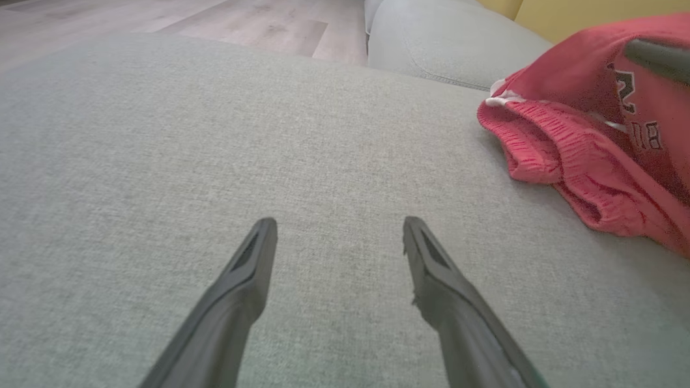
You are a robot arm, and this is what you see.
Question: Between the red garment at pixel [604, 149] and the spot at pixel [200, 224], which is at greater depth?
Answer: red garment at pixel [604, 149]

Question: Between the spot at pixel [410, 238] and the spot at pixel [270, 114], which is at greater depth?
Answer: spot at pixel [270, 114]

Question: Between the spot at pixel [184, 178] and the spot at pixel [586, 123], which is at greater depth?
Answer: spot at pixel [586, 123]

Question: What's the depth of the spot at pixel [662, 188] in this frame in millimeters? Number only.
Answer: 188

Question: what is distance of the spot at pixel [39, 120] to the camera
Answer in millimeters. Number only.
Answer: 205

